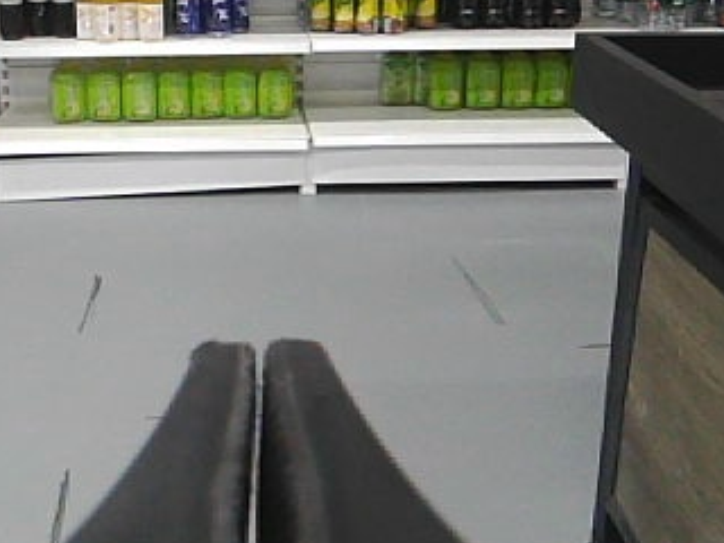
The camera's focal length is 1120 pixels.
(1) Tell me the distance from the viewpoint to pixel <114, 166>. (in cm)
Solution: From the viewpoint of this photo, pixel <114, 166> is 295 centimeters away.
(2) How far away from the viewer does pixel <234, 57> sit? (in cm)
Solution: From the lens, pixel <234, 57> is about 311 centimeters away.
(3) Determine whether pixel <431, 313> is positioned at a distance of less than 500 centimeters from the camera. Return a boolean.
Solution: true
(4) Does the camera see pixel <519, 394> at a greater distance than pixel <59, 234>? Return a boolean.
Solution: false
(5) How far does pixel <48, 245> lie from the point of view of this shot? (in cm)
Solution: Pixel <48, 245> is at a depth of 266 centimeters.
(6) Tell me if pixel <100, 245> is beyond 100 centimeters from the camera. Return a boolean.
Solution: true
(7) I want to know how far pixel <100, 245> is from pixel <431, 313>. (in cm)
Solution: The distance from pixel <100, 245> to pixel <431, 313> is 83 centimeters.
